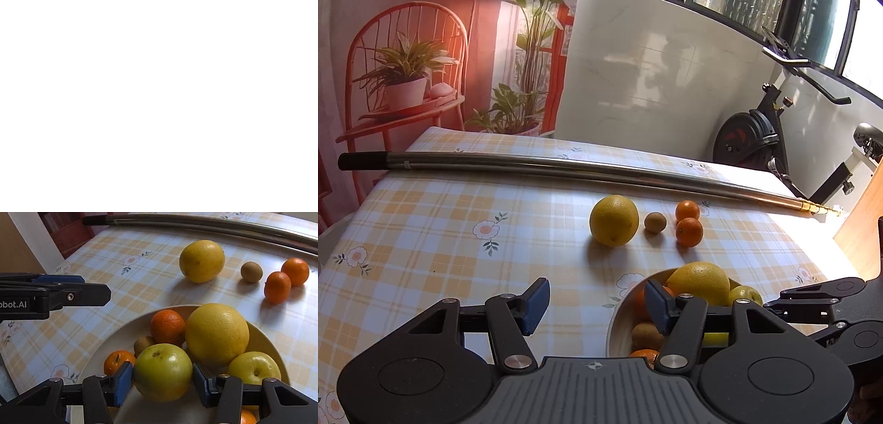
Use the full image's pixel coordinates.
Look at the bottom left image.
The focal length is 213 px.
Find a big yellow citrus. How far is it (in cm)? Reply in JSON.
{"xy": [216, 334], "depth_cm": 16.6}
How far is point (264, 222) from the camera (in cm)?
35.8
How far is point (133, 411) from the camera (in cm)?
18.7
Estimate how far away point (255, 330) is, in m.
0.183
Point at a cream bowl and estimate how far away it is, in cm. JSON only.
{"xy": [266, 342], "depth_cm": 17.3}
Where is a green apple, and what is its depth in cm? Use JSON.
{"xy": [163, 372], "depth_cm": 12.1}
